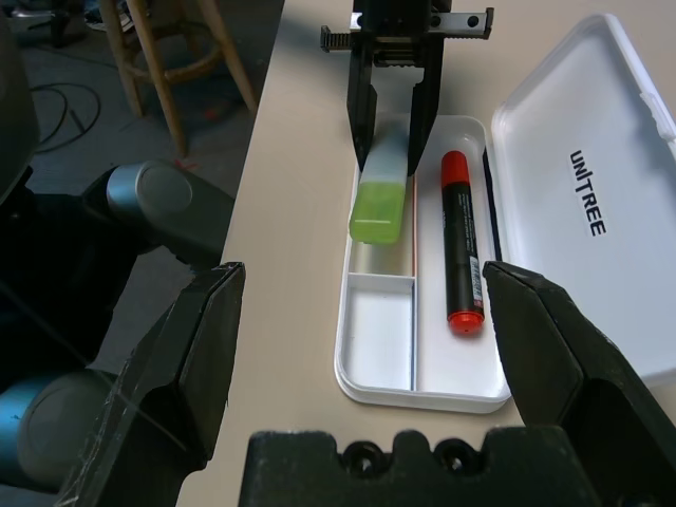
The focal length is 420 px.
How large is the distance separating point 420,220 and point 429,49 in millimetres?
97

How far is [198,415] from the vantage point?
83mm

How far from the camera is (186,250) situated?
46.9 cm

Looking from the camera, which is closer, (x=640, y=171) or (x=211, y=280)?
(x=211, y=280)

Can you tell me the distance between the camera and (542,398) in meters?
0.087

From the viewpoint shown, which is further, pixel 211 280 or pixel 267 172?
pixel 267 172

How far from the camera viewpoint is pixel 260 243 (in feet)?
0.830

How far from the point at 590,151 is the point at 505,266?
136 millimetres

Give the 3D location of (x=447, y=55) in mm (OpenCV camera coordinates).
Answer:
(99, -169, 354)

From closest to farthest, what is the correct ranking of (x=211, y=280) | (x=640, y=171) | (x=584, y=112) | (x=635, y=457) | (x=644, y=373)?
(x=635, y=457) → (x=211, y=280) → (x=644, y=373) → (x=640, y=171) → (x=584, y=112)

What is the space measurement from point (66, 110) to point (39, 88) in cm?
19.9

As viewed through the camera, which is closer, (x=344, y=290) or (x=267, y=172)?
(x=344, y=290)

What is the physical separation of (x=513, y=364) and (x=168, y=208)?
1.327ft

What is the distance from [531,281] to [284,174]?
21.0 centimetres

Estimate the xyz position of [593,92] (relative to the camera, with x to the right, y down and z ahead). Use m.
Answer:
(0.137, -0.084, 0.215)

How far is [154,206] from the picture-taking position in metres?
0.425

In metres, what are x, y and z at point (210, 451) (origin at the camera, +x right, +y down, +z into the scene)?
(-0.027, 0.044, 0.091)

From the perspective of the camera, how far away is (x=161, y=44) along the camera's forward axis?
1.476 meters

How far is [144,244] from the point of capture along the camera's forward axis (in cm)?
45.1

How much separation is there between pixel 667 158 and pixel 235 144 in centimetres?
128.4

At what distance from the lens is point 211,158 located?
1.294m

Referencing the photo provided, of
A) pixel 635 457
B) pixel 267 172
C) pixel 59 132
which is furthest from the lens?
pixel 59 132

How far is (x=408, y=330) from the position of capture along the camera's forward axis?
0.715 feet
